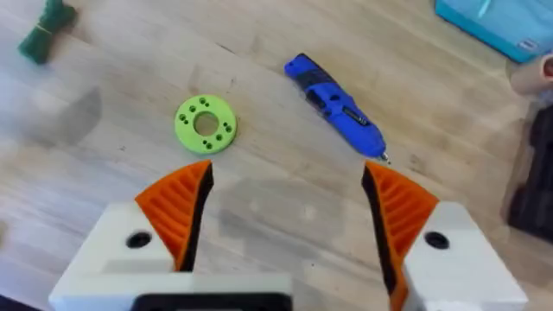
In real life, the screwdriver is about 24.2 centimeters long.
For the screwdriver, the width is 5.3 centimeters.
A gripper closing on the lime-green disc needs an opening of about 9.1 centimeters.
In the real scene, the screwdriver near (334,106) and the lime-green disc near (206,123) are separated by 20.2 centimeters, point to point.
